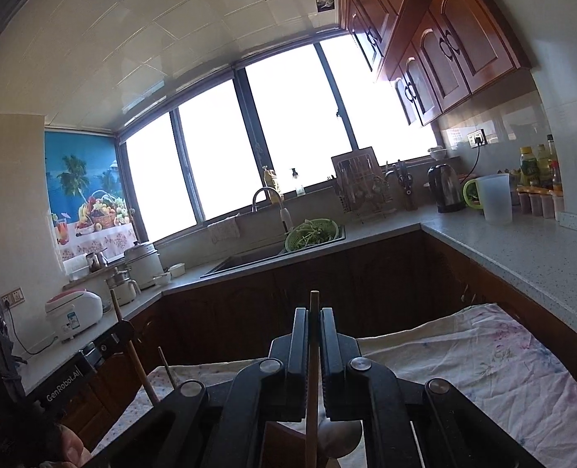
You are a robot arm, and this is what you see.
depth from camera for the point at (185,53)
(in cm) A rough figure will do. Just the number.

138

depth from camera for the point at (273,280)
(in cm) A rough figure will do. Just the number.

120

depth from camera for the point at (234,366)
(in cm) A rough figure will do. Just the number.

47

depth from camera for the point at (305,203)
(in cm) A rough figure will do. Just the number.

166

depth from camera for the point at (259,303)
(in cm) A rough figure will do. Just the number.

124

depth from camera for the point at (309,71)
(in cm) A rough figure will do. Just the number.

170

